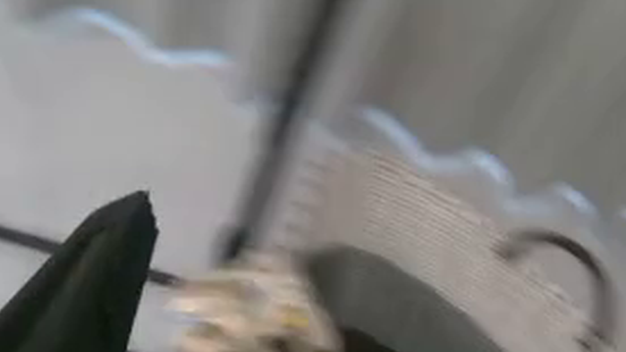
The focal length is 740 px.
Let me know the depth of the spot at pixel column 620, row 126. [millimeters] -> Maybe 1362 millimeters.
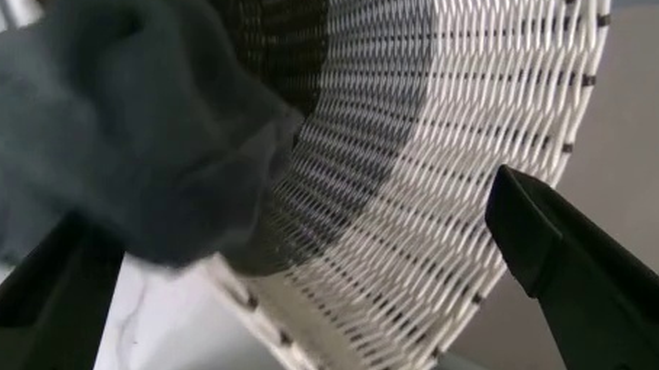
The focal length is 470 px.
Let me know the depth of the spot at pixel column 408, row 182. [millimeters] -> Maybe 402 millimeters.
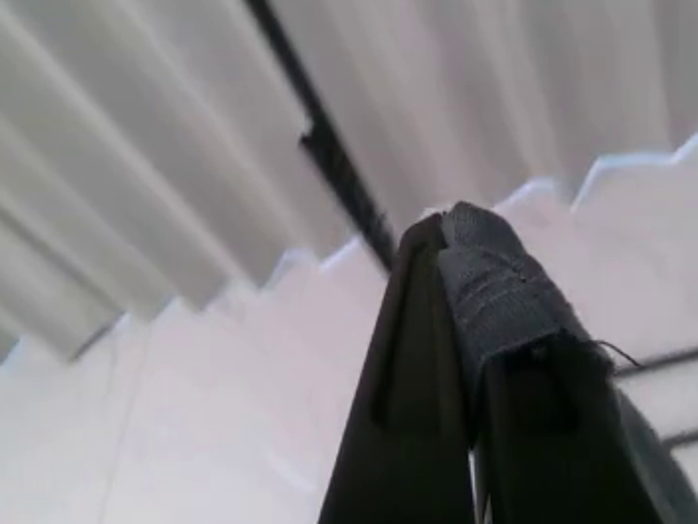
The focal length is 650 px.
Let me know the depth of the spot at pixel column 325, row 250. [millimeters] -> Maybe 1589 millimeters.
